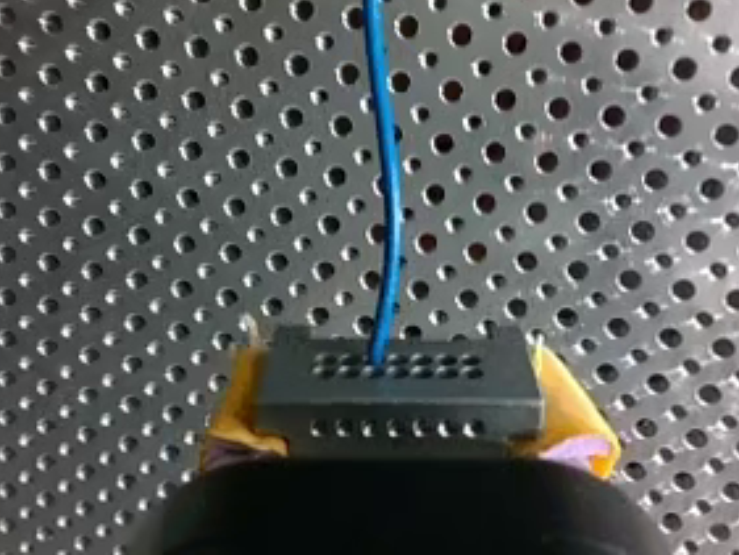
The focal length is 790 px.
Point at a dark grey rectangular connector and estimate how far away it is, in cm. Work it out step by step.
Pixel: (448, 401)
Edges: (259, 391), (540, 394)
Size in pixels = sqrt((540 - 259)^2 + (394 - 391)^2) = 281 px
Physical size: about 4.0 cm
Distance = focal length * physical size / size in pixels = 790 * 4.0 / 281 = 11.2 cm
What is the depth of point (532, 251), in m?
0.311
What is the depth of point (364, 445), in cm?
11.4
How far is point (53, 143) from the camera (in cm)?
32.8
